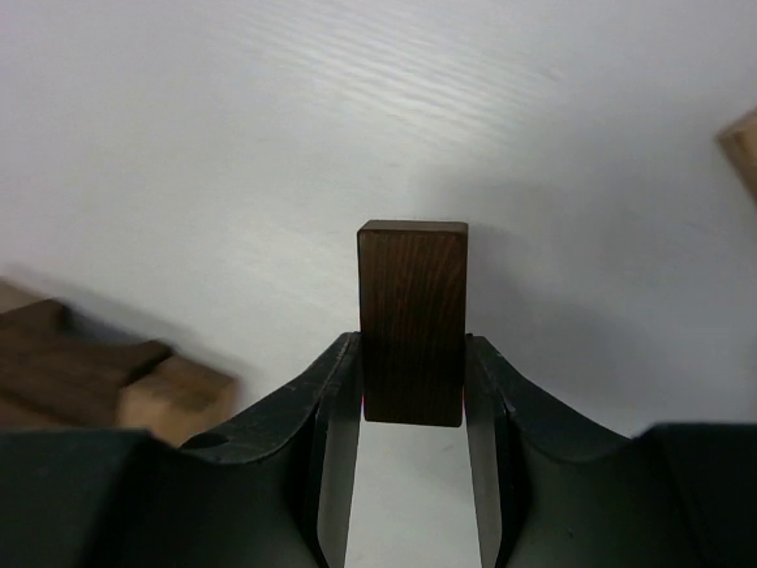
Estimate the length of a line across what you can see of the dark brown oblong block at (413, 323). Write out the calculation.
True size ~ 2.9 cm
Endpoints: (361, 322), (464, 324)
Size in pixels = sqrt((464 - 361)**2 + (324 - 322)**2) = 103 px
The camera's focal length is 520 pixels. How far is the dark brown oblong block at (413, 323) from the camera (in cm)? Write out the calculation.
Depth = focal length * true size / size in pixels = 520 * 2.9 / 103 = 14.6 cm
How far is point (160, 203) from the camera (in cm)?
20.0
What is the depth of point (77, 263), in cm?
21.3
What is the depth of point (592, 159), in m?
0.168
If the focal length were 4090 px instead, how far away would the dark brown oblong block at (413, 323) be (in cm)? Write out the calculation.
Depth = focal length * true size / size in pixels = 4090 * 2.9 / 103 = 115.2 cm
